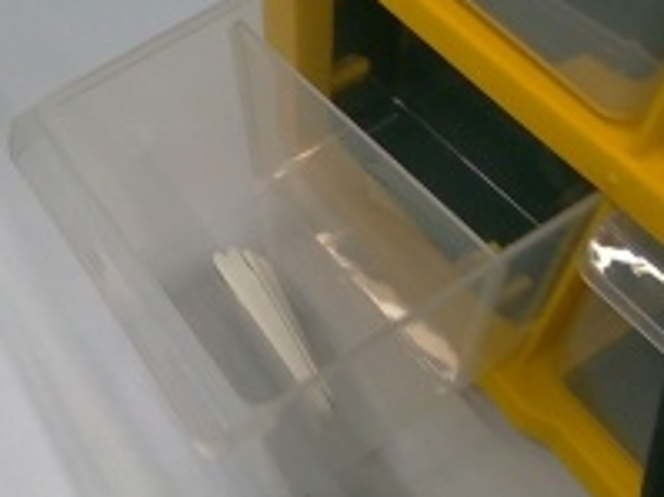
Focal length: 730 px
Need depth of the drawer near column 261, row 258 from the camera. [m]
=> Roughly 0.288 metres from the viewpoint.
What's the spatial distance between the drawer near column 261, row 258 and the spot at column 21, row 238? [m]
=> They're about 0.106 metres apart.
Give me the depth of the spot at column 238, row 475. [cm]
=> Maybe 24.2 centimetres.
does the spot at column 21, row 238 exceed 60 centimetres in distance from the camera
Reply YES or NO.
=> NO.
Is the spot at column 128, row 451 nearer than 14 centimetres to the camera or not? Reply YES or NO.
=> NO.
